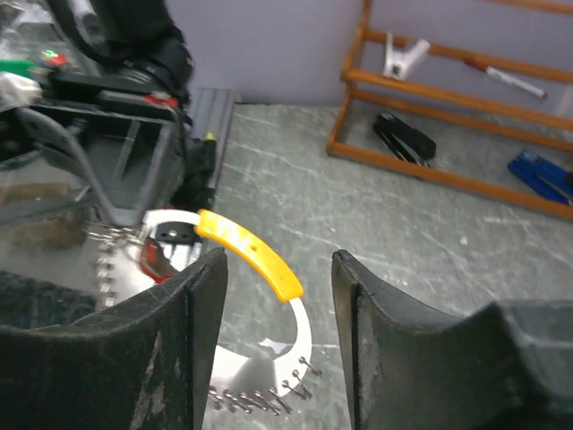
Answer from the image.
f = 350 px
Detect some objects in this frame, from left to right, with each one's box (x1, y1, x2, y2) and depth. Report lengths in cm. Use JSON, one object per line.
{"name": "clear plastic bin", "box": [0, 0, 98, 74], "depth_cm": 86.8}
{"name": "clear plastic bin", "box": [0, 158, 97, 293], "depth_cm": 58.1}
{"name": "wooden rack", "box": [327, 0, 573, 219], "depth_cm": 58.0}
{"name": "black stapler", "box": [372, 112, 437, 166], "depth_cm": 65.4}
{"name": "white plastic clip", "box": [383, 33, 431, 80], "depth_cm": 55.6}
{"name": "red and white marker", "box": [464, 58, 548, 99], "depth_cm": 57.4}
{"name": "blue stapler", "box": [508, 152, 573, 204], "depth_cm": 61.9}

